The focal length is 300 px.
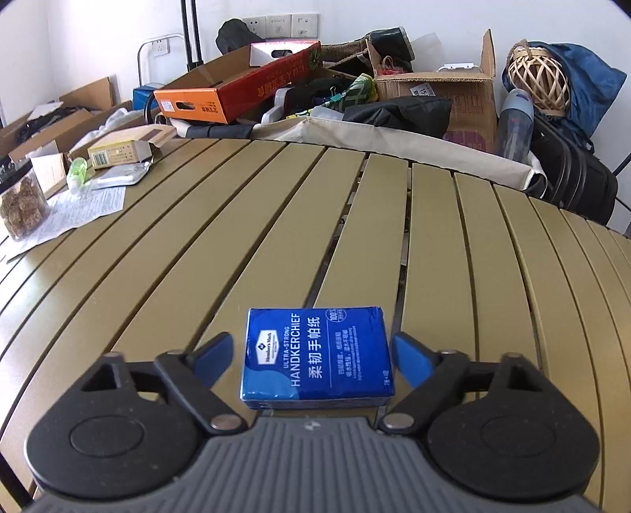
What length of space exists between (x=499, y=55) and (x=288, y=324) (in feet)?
3.10

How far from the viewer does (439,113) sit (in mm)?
378

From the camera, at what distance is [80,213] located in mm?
291

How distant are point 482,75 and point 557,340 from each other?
436 mm

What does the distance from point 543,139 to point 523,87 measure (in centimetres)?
32.8

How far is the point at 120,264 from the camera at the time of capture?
0.22 m

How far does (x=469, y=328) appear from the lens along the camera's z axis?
0.18 metres

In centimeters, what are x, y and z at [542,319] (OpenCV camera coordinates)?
(18.5, 4.5, 18.4)

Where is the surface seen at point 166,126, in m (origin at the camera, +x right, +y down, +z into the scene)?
(-0.246, -0.228, 0.408)

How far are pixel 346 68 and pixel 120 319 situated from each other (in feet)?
2.47

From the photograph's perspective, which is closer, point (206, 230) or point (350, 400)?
point (350, 400)

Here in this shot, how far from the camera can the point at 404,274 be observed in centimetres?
22.7

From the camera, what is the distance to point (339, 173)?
0.34 m

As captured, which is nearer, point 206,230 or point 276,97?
point 206,230

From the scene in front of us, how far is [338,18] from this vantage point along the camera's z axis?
2.172 feet

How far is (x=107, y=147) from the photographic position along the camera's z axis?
1.190ft

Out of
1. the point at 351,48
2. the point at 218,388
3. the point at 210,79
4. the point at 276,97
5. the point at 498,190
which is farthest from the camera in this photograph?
the point at 351,48
